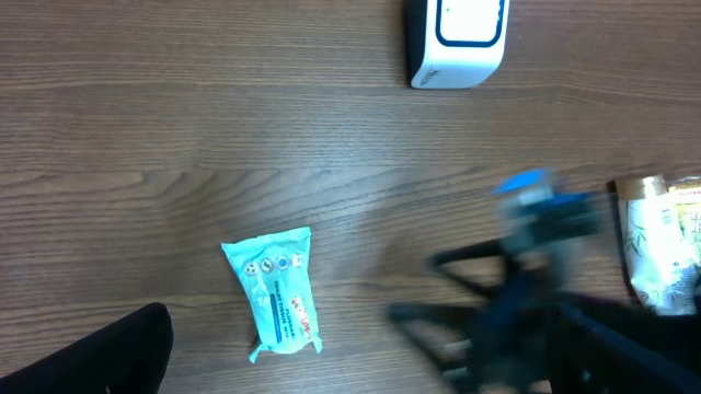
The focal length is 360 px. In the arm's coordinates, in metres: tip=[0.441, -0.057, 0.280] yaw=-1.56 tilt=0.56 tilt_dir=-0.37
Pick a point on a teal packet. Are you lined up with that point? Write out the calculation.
Teal packet: pixel (268, 257)
Spot straight below the gripper: (290, 246)
Error right in the image ≈ -0.020 m
Error up in the image ≈ -0.011 m
Image right, in the arm's axes = (cos(yaw), sin(yaw)) = (cos(-1.56), sin(-1.56)) = (0.011, -1.000)
Image up, in the arm's axes = (-sin(yaw), cos(yaw)) = (1.000, 0.011)
Move = error right × image right + error up × image up = -0.020 × (0.011, -1.000) + (-0.011) × (1.000, 0.011) = (-0.011, 0.020) m
Target = tip + move = (0.441, -0.057) + (-0.011, 0.020) = (0.430, -0.037) m
Length of the move = √((-0.011)² + 0.020²) = 0.023 m
Lined up (within 0.02 m)? 0.023 ≥ 0.02, so no
